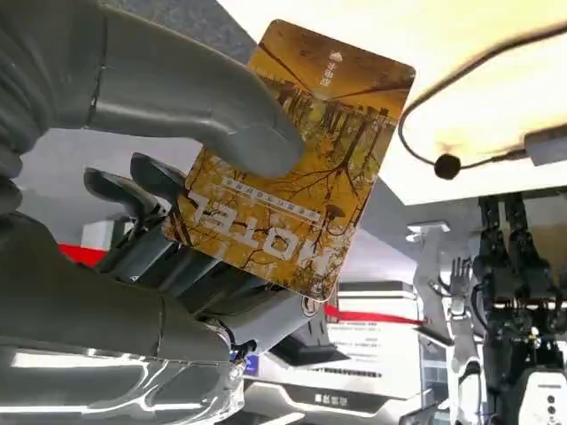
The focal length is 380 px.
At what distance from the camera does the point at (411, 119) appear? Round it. 0.34 meters
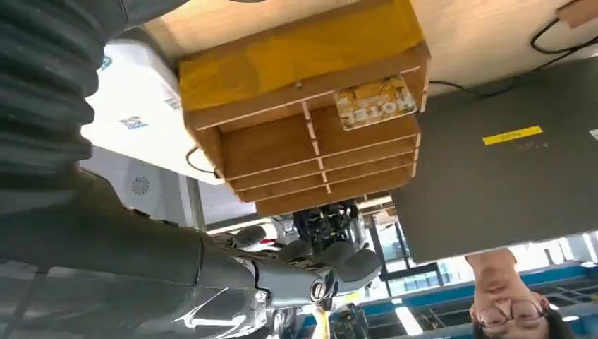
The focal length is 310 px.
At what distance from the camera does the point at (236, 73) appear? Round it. 0.26 meters
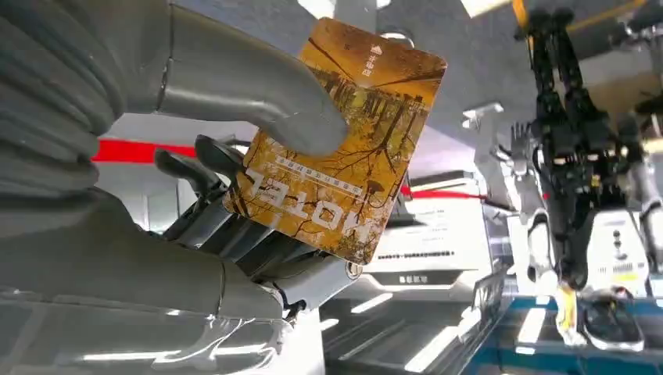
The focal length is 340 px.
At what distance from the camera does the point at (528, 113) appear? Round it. 3.44 meters
